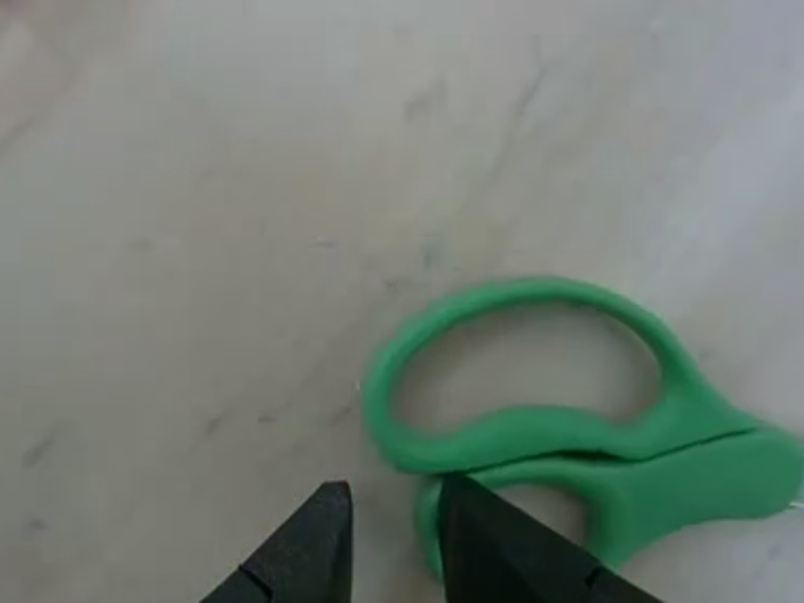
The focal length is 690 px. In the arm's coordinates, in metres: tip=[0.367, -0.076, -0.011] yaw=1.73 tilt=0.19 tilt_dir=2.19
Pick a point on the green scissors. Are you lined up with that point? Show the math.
Green scissors: at (580, 434)
Going straight down, the gripper lands at: (391, 500)
Offset right in the image ≈ 0.029 m
Offset up in the image ≈ 0.012 m
Image right, in the arm's axes = (cos(yaw), sin(yaw)) = (cos(1.73), sin(1.73)) = (-0.159, 0.987)
Image up, in the arm's axes = (-sin(yaw), cos(yaw)) = (-0.987, -0.159)
Move = offset right * image right + offset up * image up = 0.029 * (-0.159, 0.987) + 0.012 * (-0.987, -0.159) = (-0.016, 0.027) m
Goal = tip + move = (0.367, -0.076) + (-0.016, 0.027) = (0.351, -0.049) m
Length of the move = sqrt((-0.016)^2 + 0.027^2) = 0.031 m
Lined up (within 0.02 m)? 0.031 >= 0.02, so no
